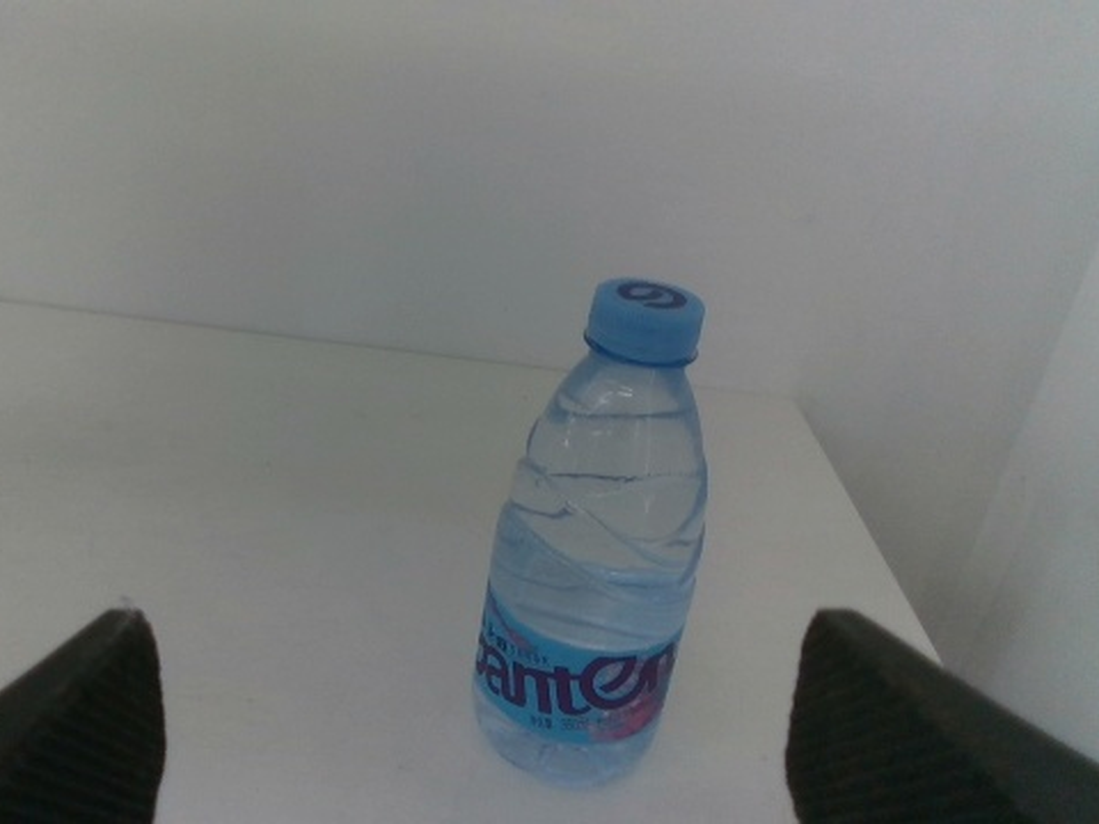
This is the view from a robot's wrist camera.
Question: How wide is the bottle @ [598, 534] from the gripper's point of view? Answer in mm. Tell me briefly.
Answer: The span of the bottle @ [598, 534] from edge to edge is 61 mm.

Question: Guess how far the round blue cap @ [644, 321] is from the lens. Answer in mm. Tell me briefly.
Answer: The camera sees the round blue cap @ [644, 321] at a depth of 280 mm.

Question: Could you tell me the width of the round blue cap @ [644, 321]? Answer in mm. Tell me briefly.
Answer: To grasp the round blue cap @ [644, 321], the gripper must open about 30 mm.

Question: distance from camera to the bottle @ [598, 534]? Answer in mm. Tell me briefly.
Answer: The estimated depth of the bottle @ [598, 534] from the camera is 305 mm.

Question: How distant is the round blue cap @ [644, 321] from the bottle @ [598, 534]? Answer in mm. Tell me briefly.
Answer: distance from the bottle @ [598, 534] to the round blue cap @ [644, 321] is roughly 66 mm

